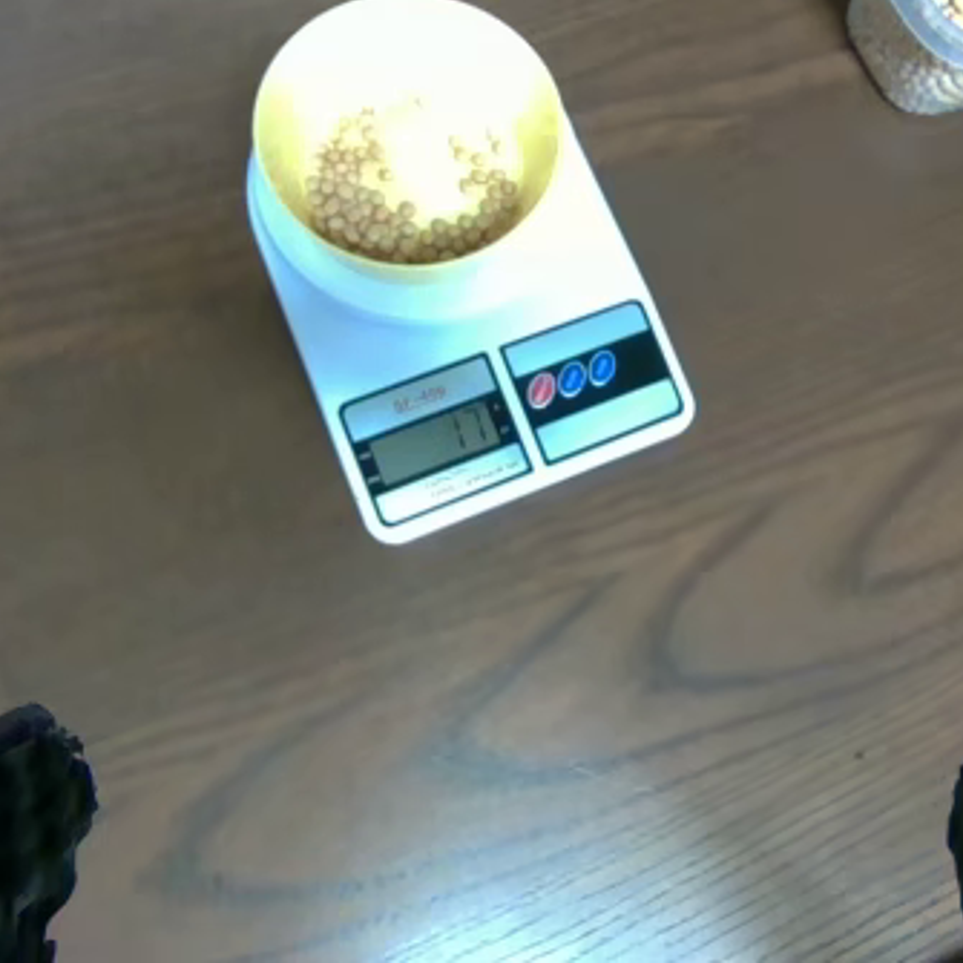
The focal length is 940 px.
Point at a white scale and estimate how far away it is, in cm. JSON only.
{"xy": [501, 398], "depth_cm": 39.9}
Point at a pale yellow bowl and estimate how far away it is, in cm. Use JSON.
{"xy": [392, 47], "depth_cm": 38.0}
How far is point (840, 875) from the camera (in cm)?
38.1
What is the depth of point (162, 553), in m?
0.386
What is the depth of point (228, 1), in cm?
45.6
